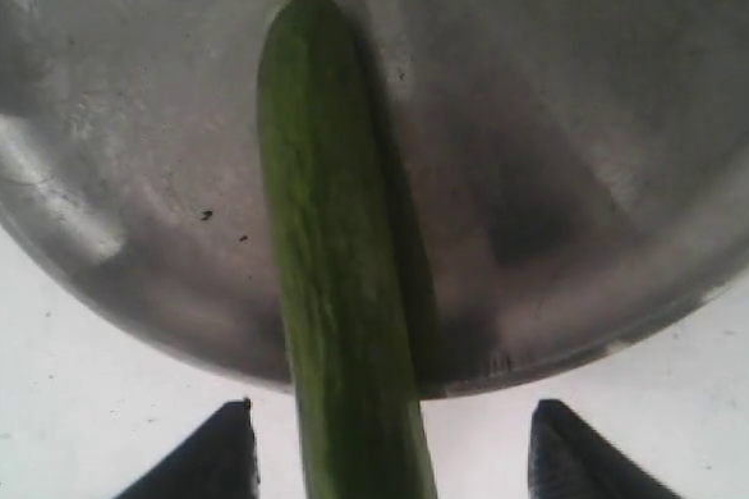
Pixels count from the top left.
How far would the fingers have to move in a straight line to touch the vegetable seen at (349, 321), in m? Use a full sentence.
The separation between the fingertips and the vegetable seen at (349, 321) measures 0.040 metres.
